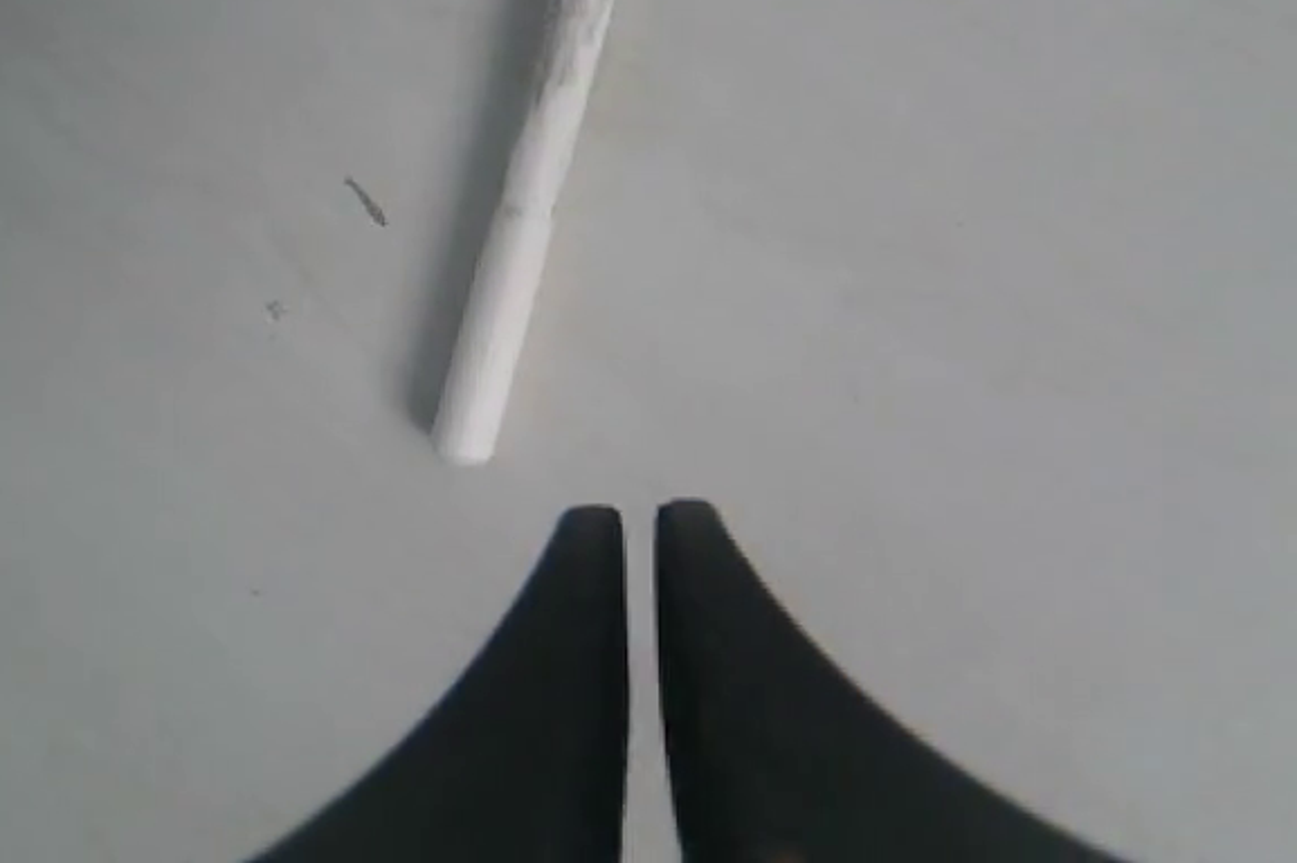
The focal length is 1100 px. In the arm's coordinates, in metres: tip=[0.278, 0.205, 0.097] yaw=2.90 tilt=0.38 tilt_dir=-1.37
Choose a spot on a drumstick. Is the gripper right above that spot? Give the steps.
Drumstick: pixel (536, 171)
Where the gripper would land: (707, 430)
Error right in the image ≈ -0.041 m
Error up in the image ≈ 0.056 m
Image right, in the arm's axes = (cos(yaw), sin(yaw)) = (cos(2.90), sin(2.90)) = (-0.971, 0.239)
Image up, in the arm's axes = (-sin(yaw), cos(yaw)) = (-0.239, -0.971)
Move = error right × image right + error up × image up = -0.041 × (-0.971, 0.239) + 0.056 × (-0.239, -0.971) = (0.026, -0.064) m
Goal = tip + move = (0.278, 0.205) + (0.026, -0.064) = (0.304, 0.141) m
Distance to move = √(0.026² + (-0.064)²) = 0.069 m
Lined up (within 0.02 m)? 0.069 ≥ 0.02, so no
